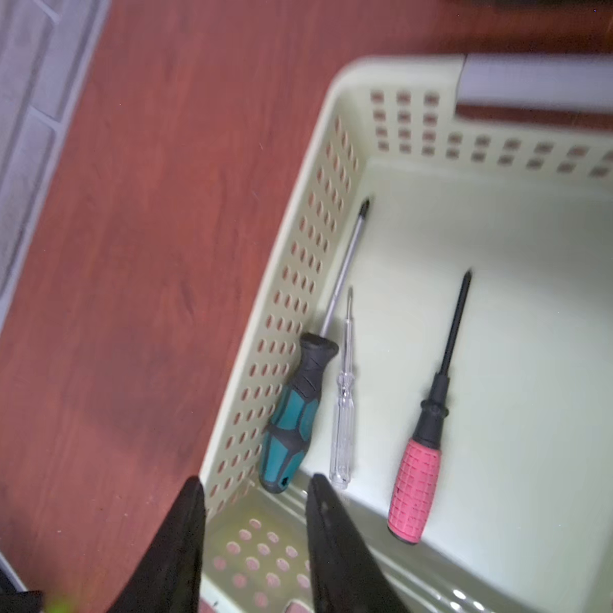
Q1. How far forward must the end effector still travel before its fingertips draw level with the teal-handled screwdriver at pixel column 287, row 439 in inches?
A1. 4.3 inches

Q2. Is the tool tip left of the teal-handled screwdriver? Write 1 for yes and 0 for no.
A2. 1

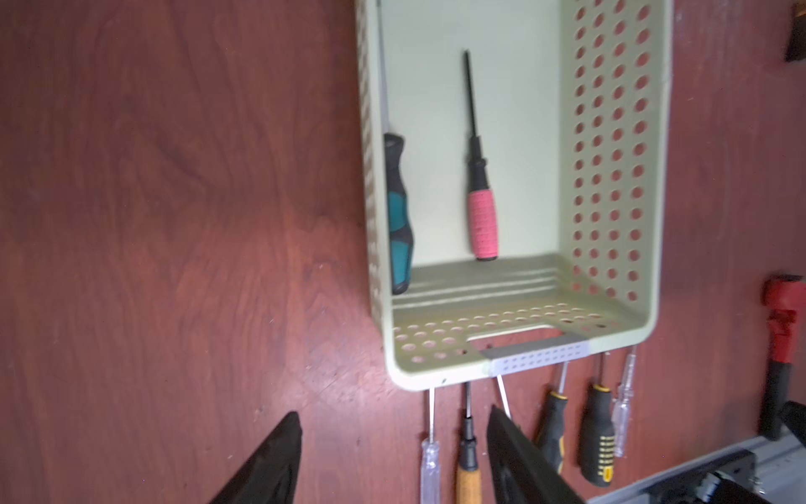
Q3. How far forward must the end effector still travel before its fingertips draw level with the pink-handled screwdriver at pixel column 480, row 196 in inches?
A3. 6.5 inches

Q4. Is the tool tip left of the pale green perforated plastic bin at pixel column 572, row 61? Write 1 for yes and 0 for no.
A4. 1

